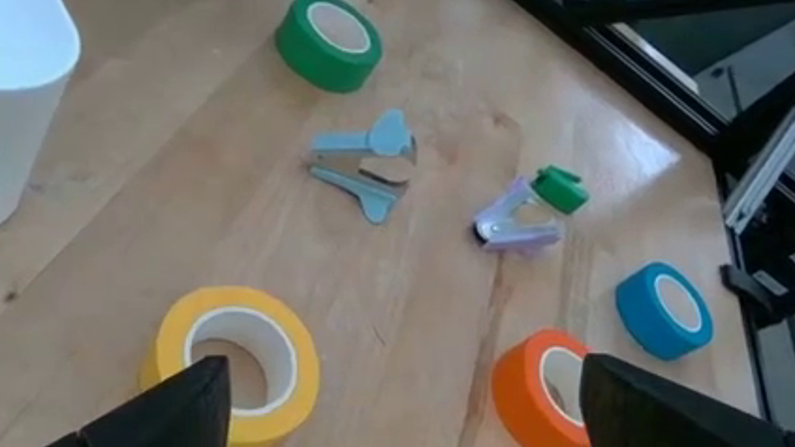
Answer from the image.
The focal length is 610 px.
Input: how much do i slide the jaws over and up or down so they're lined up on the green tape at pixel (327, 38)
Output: Shift it 0.022 metres left and 0.061 metres up.
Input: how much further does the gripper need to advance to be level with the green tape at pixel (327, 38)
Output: Approx. 0.287 metres.
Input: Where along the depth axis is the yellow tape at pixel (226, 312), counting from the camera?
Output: 0.225 metres.
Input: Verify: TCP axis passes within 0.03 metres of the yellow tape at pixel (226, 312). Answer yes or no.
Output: No.
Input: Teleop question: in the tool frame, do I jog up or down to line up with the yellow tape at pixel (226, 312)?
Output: You'd move down.
